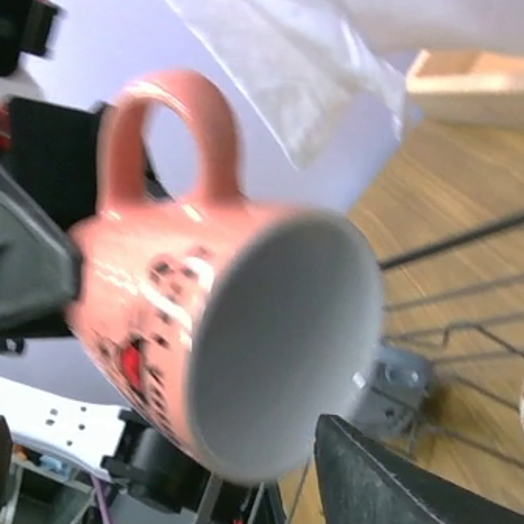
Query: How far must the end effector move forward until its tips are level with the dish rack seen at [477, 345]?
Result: around 20.4 cm
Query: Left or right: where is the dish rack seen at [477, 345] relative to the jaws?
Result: right
